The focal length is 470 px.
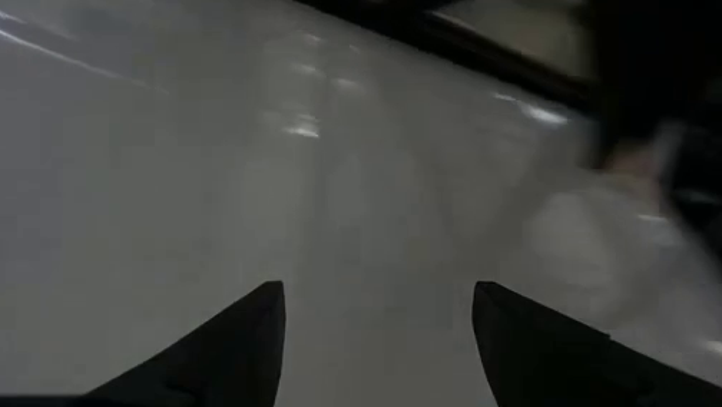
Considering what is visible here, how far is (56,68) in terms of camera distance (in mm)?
204

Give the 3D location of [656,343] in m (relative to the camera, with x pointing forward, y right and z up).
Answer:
(0.217, 0.138, -0.065)

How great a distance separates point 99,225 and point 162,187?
0.098 ft

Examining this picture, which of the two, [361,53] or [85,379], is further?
[361,53]

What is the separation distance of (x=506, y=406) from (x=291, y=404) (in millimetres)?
66

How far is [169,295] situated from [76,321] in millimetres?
27

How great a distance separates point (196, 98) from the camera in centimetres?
22.8

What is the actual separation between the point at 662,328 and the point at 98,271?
0.248 metres

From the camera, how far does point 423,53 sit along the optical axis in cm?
39.1

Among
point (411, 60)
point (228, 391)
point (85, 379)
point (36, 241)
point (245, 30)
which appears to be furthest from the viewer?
point (411, 60)

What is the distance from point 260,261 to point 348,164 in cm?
8.5

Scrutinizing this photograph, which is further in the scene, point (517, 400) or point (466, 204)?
point (466, 204)

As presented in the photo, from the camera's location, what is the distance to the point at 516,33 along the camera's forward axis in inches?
17.69

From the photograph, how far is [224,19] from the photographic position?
0.306 m

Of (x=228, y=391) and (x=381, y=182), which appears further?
(x=381, y=182)

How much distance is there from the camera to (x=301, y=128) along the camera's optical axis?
24.2cm

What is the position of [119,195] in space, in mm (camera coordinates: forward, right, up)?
(164, -88, 3)

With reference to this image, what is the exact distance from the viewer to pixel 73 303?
129 millimetres

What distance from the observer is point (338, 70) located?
311mm

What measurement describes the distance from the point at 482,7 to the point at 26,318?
417 millimetres

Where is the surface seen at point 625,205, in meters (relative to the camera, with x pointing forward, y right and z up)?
(0.318, 0.177, -0.002)

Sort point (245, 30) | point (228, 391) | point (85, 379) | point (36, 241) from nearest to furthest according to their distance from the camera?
point (228, 391)
point (85, 379)
point (36, 241)
point (245, 30)

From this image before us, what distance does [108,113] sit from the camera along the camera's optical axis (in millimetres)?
194
